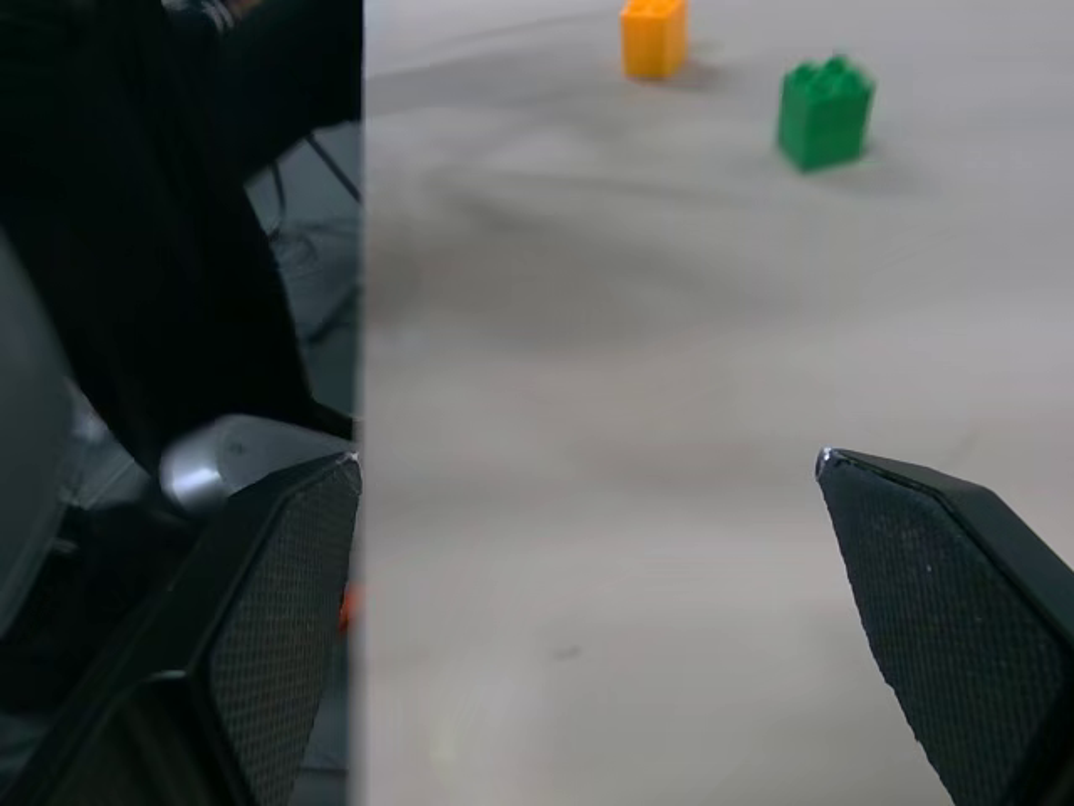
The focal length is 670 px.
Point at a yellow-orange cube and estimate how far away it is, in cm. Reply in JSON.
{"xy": [650, 46], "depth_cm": 38.3}
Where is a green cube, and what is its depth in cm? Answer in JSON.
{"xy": [826, 101], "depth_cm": 28.6}
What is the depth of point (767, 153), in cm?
32.2
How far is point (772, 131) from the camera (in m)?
0.333
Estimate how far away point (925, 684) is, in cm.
7.5
